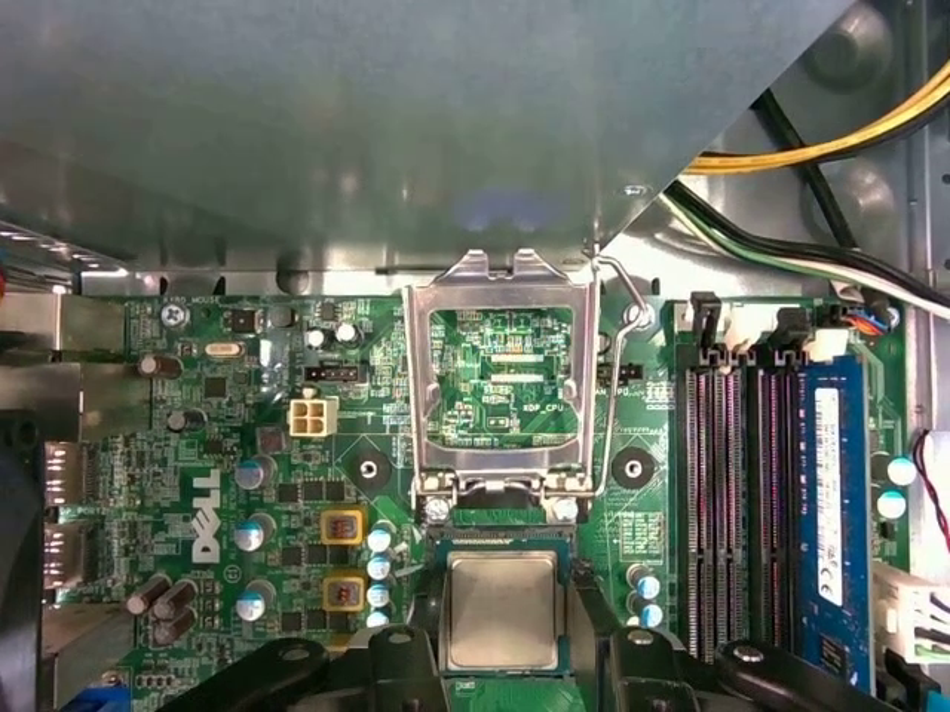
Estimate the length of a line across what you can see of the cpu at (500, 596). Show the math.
Physical span ≈ 3.3 cm
Endpoints: (500, 551), (502, 670)
Span in pixels = sqrt((502 - 500)^2 + (670 - 551)^2) = 119 px
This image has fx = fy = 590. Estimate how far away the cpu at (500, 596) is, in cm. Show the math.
Depth = focal length * physical span / span in pixels = 590 * 3.3 / 119 = 16.4 cm
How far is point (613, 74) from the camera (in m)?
0.063
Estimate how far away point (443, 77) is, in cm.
6.4
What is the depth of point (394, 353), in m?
0.169
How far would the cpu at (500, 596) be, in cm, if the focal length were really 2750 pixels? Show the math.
Depth = focal length * physical span / span in pixels = 2750 * 3.3 / 119 = 76.3 cm
